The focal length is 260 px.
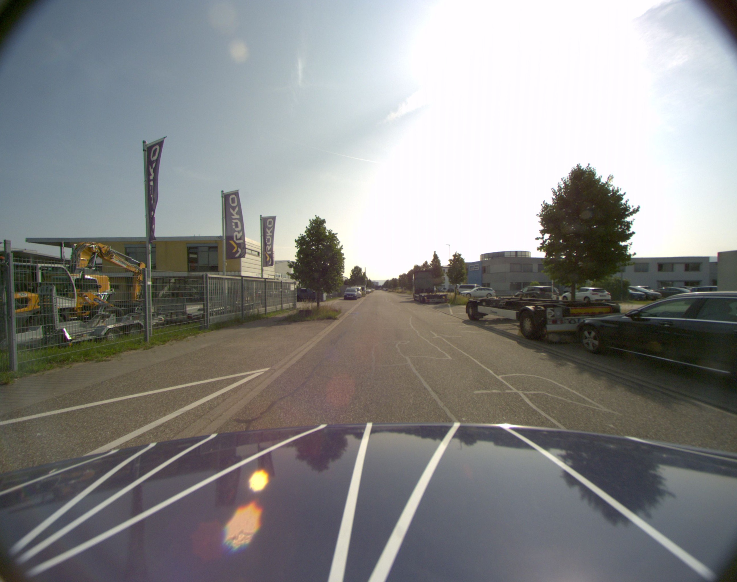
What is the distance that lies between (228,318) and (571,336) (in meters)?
12.3

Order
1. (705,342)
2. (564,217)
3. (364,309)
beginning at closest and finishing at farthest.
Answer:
(705,342)
(564,217)
(364,309)

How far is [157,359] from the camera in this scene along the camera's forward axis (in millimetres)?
6148

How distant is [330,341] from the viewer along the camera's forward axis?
884 centimetres

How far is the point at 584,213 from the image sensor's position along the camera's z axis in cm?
935

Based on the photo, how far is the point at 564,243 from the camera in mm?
9880

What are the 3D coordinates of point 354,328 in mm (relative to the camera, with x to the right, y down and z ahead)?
(-668, 1536, 11521)

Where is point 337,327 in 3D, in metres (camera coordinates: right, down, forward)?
(-1.51, 1.57, 12.09)

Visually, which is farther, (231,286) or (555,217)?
(231,286)

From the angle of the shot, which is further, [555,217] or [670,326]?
[555,217]

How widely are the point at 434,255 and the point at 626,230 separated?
26.8 m

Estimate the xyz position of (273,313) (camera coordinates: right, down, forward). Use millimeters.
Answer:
(-5895, 1202, 15815)

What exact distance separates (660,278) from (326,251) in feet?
218

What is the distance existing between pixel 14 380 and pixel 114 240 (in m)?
36.7

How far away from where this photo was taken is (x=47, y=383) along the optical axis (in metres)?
4.56

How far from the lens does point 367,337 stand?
9.30m

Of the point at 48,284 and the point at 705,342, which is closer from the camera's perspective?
the point at 705,342

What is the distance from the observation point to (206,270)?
3499 centimetres

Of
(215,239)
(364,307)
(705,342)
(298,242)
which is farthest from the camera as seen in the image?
(215,239)

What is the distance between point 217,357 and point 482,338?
8.12 m

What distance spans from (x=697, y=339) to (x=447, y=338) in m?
5.48

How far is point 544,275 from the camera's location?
35.3 feet

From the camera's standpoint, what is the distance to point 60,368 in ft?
16.7
